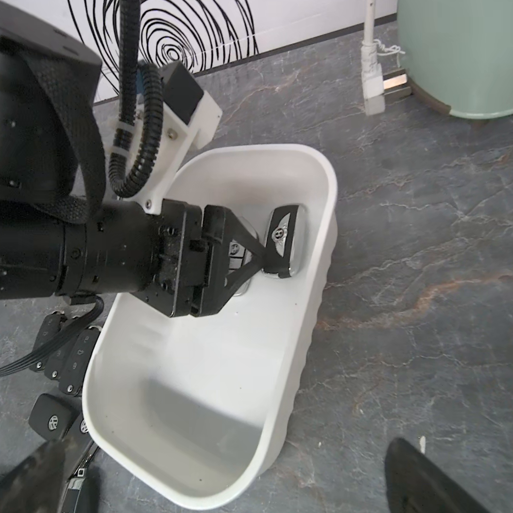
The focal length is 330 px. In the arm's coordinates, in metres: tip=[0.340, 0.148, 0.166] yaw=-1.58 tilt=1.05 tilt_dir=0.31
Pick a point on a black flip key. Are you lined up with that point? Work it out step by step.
Black flip key: at (52, 416)
Going straight down, the gripper lands at: (339, 452)
Offset right in the picture ≈ -0.271 m
Offset up in the picture ≈ 0.027 m
Picture right, in the arm's axes = (cos(yaw), sin(yaw)) = (cos(-1.58), sin(-1.58)) = (-0.009, -1.000)
Picture up, in the arm's axes = (-sin(yaw), cos(yaw)) = (1.000, -0.009)
Move = offset right × picture right + offset up × picture up = -0.271 × (-0.009, -1.000) + 0.027 × (1.000, -0.009) = (0.029, 0.271) m
Goal = tip + move = (0.340, 0.148) + (0.029, 0.271) = (0.369, 0.419) m
Distance to move = √(0.029² + 0.271²) = 0.273 m
Lined up (within 0.02 m)? 0.273 ≥ 0.02, so no
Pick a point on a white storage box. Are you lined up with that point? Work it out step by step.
White storage box: at (192, 384)
Going straight down, the gripper lands at: (339, 452)
Offset right in the picture ≈ -0.116 m
Offset up in the picture ≈ 0.047 m
Picture right, in the arm's axes = (cos(yaw), sin(yaw)) = (cos(-1.58), sin(-1.58)) = (-0.009, -1.000)
Picture up, in the arm's axes = (-sin(yaw), cos(yaw)) = (1.000, -0.009)
Move = offset right × picture right + offset up × picture up = -0.116 × (-0.009, -1.000) + 0.047 × (1.000, -0.009) = (0.048, 0.116) m
Goal = tip + move = (0.340, 0.148) + (0.048, 0.116) = (0.388, 0.264) m
Distance to move = √(0.048² + 0.116²) = 0.126 m
Lined up (within 0.02 m)? 0.126 ≥ 0.02, so no
